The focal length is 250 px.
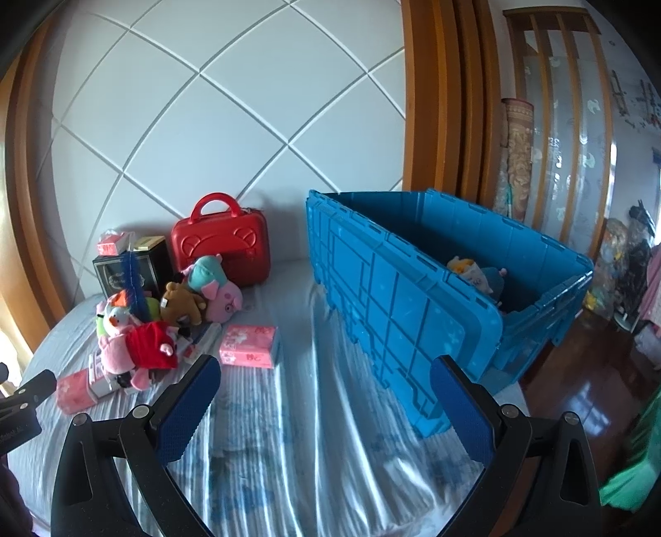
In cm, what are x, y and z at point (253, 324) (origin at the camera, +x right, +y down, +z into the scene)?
(-18.5, 10.7, 63.2)

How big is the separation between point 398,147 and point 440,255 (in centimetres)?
48.0

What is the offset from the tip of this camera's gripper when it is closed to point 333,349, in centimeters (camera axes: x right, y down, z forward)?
(1.6, 11.3, 42.3)

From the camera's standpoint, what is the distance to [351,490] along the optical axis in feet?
0.929

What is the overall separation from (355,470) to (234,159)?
87.6 cm

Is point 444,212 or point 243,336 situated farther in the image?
point 444,212

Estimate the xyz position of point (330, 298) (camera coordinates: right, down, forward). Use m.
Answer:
(0.011, 0.036, 0.570)

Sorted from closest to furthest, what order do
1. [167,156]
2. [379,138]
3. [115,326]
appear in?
[115,326], [167,156], [379,138]

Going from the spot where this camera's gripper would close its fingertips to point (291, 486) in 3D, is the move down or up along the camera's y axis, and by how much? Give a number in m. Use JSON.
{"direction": "down", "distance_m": 0.268}

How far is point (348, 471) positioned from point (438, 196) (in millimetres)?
724

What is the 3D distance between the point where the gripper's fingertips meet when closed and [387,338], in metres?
0.228

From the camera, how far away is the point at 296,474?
12.05 inches

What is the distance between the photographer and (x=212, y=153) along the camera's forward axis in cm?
69.2

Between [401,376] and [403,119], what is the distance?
3.056 feet

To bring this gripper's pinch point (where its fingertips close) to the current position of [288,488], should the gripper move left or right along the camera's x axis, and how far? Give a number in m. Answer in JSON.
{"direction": "left", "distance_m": 0.057}

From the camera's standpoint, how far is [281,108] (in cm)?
68.6

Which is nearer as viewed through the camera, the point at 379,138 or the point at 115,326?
the point at 115,326

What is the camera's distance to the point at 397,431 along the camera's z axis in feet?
1.213

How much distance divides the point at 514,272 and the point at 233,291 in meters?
0.700

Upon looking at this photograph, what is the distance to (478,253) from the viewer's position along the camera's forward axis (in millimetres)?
568

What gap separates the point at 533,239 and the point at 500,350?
1.306 ft

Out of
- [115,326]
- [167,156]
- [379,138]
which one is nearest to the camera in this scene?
[115,326]

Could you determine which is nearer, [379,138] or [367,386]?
[367,386]

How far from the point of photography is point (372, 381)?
47.0 centimetres

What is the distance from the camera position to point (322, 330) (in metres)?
0.611

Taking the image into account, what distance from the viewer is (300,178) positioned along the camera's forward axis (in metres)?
0.830

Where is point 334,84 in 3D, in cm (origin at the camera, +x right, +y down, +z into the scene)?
(2.9, -68.6, 68.7)
